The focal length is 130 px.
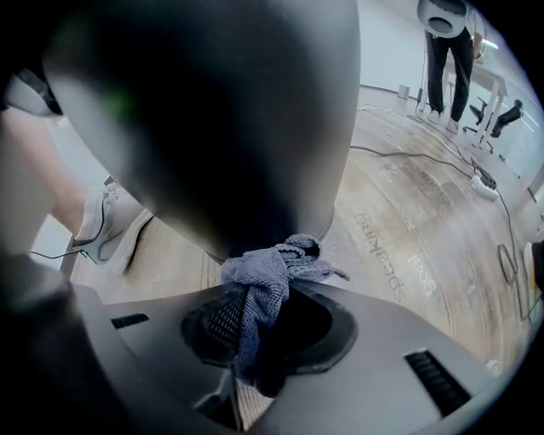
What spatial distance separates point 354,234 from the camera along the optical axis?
5.75 inches

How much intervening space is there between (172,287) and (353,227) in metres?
0.27

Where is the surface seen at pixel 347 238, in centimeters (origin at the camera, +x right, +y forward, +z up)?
(9.5, 14.5, -2.8)

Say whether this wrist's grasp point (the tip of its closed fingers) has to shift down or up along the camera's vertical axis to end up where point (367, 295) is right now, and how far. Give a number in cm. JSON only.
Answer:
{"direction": "down", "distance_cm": 3.1}

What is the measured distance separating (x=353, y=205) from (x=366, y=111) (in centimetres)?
70.2

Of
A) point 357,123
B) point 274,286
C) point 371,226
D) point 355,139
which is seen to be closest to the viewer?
point 274,286

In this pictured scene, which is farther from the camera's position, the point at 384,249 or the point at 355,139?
the point at 355,139

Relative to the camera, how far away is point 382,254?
124 millimetres

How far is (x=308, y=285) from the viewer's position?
8.3 centimetres

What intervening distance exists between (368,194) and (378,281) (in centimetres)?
13.2

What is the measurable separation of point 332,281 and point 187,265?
196mm

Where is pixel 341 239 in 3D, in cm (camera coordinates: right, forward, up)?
(8.7, 14.6, -2.9)

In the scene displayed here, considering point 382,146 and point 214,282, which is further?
point 382,146

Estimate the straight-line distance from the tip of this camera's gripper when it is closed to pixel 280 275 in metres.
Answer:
0.03

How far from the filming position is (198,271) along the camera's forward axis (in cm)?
15.6

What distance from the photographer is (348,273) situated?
12.2 cm

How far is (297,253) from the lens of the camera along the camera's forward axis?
4.06 inches

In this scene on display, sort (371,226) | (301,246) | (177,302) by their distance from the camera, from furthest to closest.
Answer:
(371,226) > (301,246) > (177,302)

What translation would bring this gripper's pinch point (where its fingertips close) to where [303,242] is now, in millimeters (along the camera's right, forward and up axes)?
(35, 2, 30)

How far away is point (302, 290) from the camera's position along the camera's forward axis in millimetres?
77

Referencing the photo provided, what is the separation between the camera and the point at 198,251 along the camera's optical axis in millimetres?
175

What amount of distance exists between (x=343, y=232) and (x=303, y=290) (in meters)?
0.11

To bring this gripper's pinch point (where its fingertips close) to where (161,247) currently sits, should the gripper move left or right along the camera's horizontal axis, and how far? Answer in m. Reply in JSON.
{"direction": "left", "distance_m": 0.198}

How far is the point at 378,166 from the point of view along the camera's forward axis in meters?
0.21

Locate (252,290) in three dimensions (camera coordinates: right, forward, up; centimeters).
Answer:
(-1.2, 7.9, -5.1)

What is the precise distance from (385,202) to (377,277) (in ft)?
0.39

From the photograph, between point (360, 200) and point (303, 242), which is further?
point (360, 200)
